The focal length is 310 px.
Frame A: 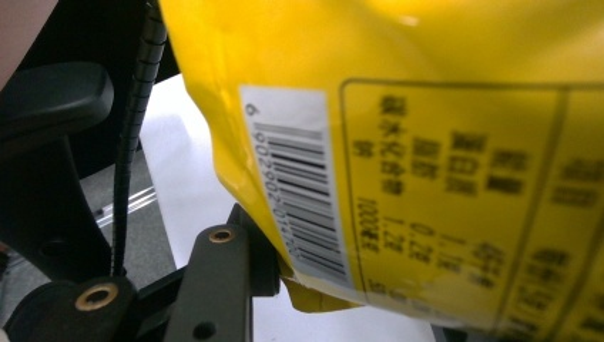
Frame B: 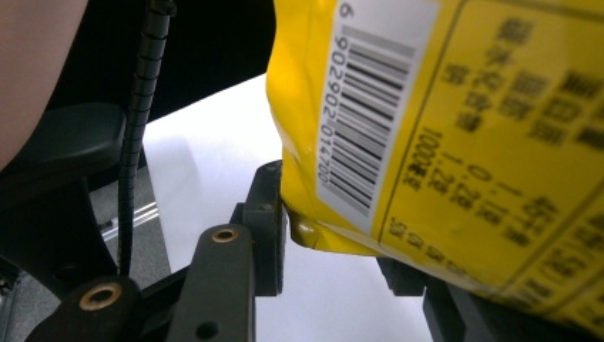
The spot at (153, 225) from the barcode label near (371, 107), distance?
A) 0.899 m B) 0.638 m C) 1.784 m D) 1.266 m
D
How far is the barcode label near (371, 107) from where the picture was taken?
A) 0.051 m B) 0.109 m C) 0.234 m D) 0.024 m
A
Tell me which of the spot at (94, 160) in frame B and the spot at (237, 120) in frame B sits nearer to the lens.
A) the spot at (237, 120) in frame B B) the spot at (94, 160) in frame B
B
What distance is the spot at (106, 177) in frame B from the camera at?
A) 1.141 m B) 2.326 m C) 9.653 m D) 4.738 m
A
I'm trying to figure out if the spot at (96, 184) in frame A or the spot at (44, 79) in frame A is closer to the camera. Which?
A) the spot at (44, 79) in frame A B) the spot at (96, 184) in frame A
A
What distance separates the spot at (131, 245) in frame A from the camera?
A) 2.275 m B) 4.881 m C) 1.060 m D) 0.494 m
C
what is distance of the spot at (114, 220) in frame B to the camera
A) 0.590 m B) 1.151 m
B
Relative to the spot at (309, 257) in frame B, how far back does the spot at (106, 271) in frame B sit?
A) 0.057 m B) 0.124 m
B
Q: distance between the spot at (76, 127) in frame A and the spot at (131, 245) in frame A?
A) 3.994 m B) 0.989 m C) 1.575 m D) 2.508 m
B
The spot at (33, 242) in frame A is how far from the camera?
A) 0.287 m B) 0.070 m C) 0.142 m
A
